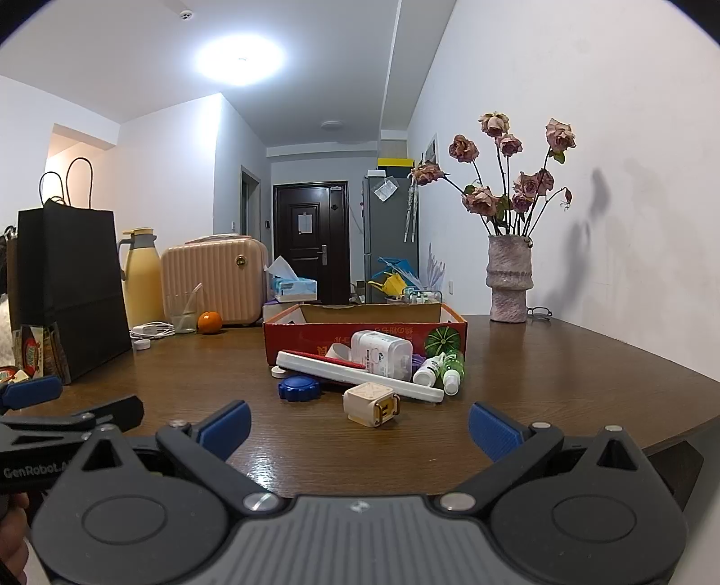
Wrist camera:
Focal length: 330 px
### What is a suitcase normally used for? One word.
Travel

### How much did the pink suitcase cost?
The photo doesn't show what the suitcase cost.

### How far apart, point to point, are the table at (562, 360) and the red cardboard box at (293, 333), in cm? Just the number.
46.5

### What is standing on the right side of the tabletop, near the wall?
It is a vase of dried-looking pink flowers.

